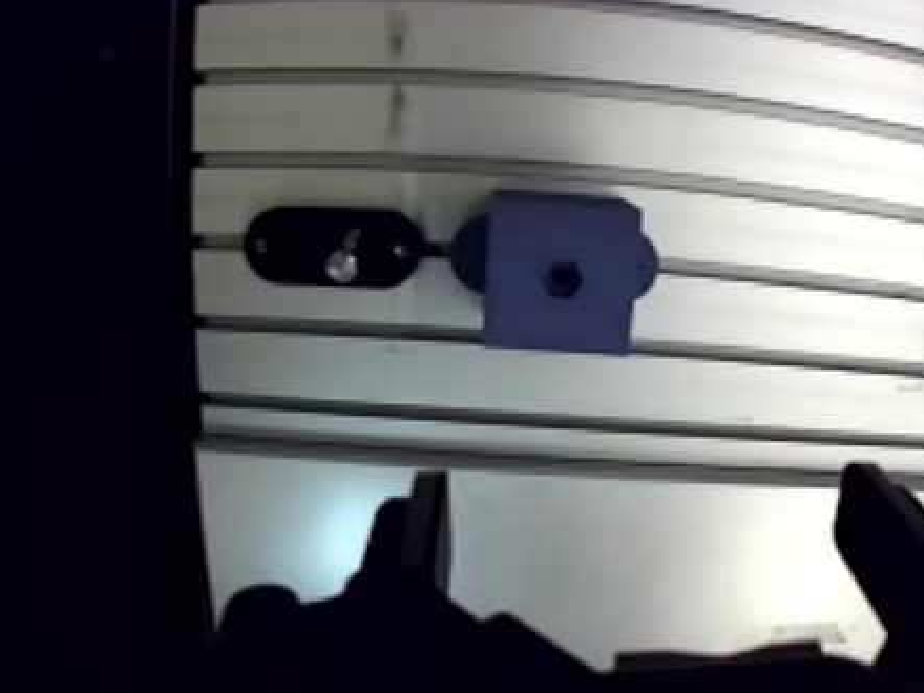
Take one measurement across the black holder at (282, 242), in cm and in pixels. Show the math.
True size ≈ 11.7 cm
Opposite edges: (242, 242), (441, 251)
Size in the image = √((441 − 242)² + (251 − 242)²) = 199 px
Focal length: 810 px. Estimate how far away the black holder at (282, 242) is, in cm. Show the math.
Depth = focal length × true size ÷ size in the image = 810 × 11.7 ÷ 199 = 47.6 cm
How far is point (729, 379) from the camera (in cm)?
48.2
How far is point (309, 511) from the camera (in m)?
0.498
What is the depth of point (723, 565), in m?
0.515
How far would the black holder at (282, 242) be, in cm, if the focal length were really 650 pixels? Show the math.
Depth = focal length × true size ÷ size in the image = 650 × 11.7 ÷ 199 = 38.2 cm
